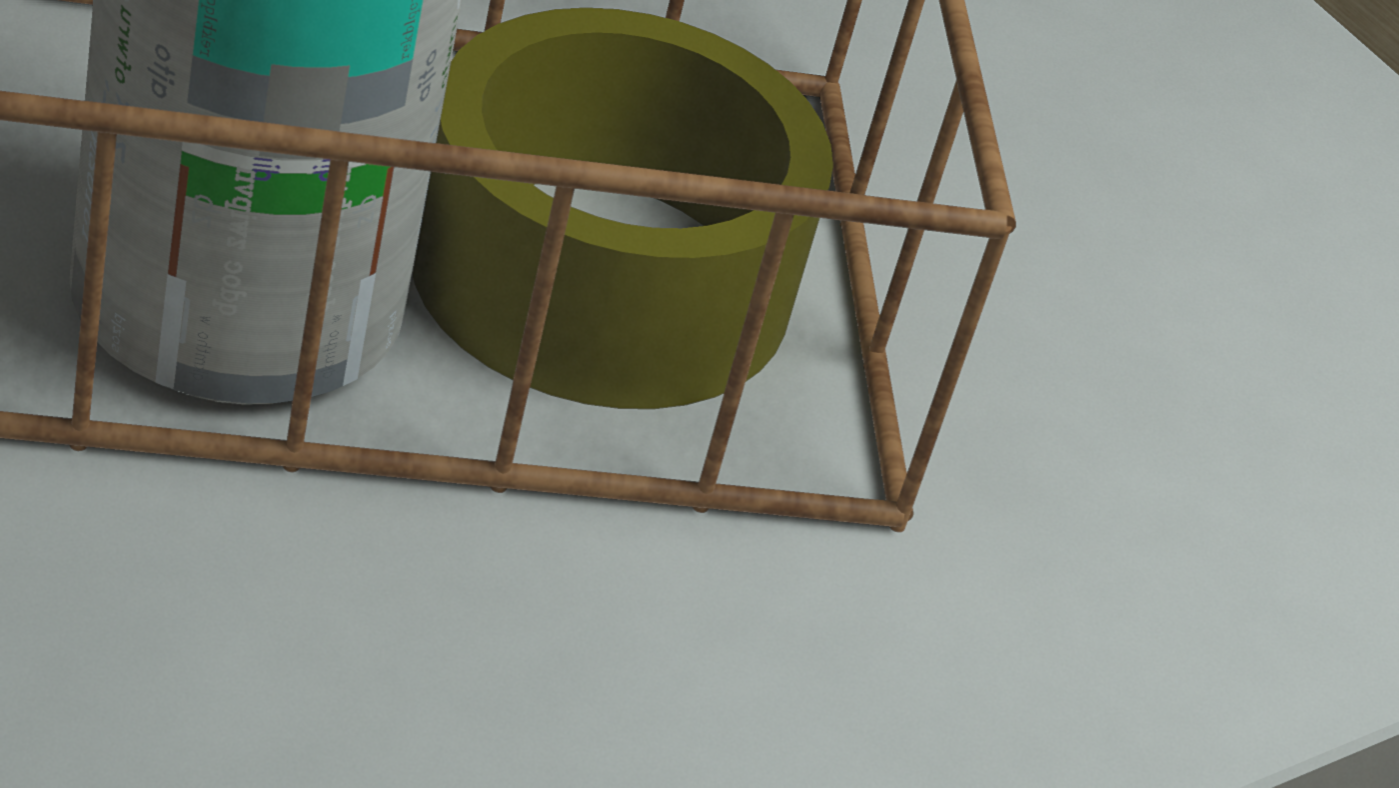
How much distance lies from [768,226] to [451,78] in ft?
0.283

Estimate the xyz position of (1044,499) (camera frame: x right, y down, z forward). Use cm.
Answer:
(8.4, 2.6, 72.0)

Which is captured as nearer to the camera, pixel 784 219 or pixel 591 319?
pixel 784 219

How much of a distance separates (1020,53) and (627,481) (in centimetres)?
24.1

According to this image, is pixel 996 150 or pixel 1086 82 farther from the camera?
pixel 1086 82

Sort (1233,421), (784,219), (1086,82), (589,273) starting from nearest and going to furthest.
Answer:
(784,219) < (589,273) < (1233,421) < (1086,82)

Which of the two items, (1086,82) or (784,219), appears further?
(1086,82)

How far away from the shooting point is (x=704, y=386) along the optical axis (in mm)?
717

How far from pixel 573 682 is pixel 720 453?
68 millimetres

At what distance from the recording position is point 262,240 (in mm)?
647

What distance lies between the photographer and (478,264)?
0.700m

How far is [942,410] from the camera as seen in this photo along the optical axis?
675 mm

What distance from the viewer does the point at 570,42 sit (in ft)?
2.431

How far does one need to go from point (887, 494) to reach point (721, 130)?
11.1 cm

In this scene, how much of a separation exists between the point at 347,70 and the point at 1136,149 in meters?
0.293

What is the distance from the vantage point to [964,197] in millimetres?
805

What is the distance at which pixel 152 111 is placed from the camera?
1.987ft

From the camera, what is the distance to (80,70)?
76.6 centimetres

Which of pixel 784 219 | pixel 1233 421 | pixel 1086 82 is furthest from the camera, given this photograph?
pixel 1086 82

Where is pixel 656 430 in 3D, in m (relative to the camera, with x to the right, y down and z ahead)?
(-0.010, 0.009, 0.710)

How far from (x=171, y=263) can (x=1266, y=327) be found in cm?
30.0

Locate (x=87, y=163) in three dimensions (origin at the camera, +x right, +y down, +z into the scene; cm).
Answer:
(-13.7, -5.1, 66.3)

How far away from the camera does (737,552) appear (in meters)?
0.684
